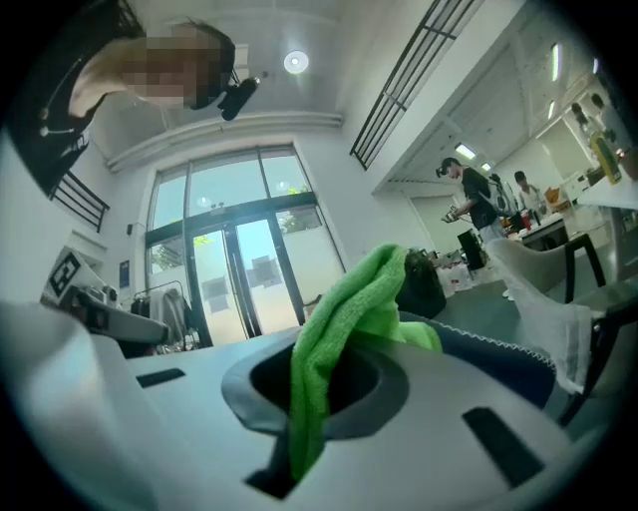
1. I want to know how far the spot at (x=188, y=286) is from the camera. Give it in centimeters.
About 188.3 centimeters.
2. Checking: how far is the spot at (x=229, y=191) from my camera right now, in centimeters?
About 259.7 centimeters.
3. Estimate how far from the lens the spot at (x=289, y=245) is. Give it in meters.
About 2.520 meters.
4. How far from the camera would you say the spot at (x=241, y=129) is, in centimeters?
About 262.5 centimeters.
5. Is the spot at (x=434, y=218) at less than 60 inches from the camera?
No.
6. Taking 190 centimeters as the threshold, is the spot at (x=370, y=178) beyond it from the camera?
Yes.
